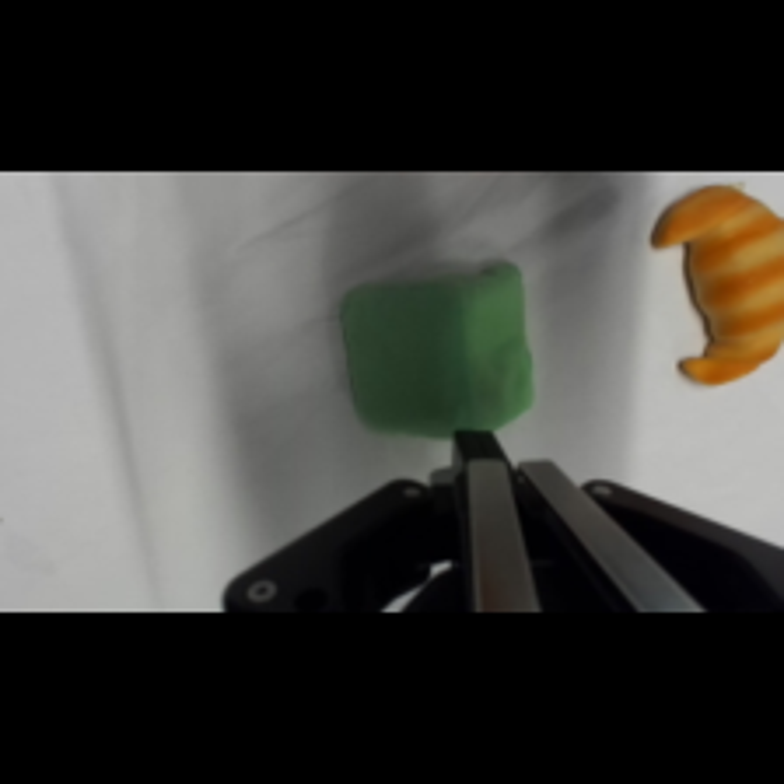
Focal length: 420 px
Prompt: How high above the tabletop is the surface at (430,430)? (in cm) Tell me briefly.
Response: The surface at (430,430) is 3.5 cm above the tabletop.

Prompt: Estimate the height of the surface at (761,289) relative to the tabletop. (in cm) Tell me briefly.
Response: Relative to the tabletop, the height of the surface at (761,289) is 2.3 cm.

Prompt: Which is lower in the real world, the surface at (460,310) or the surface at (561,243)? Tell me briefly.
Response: The one that's lower is the surface at (561,243).

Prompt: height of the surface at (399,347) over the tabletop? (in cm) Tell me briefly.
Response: The surface at (399,347) is 2.8 cm above the tabletop.

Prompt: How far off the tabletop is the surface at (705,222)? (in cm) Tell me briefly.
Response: Relative to the tabletop, the height of the surface at (705,222) is 1.6 cm.

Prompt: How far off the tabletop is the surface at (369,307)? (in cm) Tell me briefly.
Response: Measured up from the tabletop, the surface at (369,307) is at 1.7 cm.

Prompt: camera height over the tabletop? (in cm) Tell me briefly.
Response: The camera is 23.5 cm above the tabletop.

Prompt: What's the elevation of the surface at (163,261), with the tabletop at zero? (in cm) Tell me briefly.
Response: Relative to the tabletop, the height of the surface at (163,261) is 0.0 cm.

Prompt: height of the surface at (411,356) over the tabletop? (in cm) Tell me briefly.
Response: Measured up from the tabletop, the surface at (411,356) is at 3.1 cm.

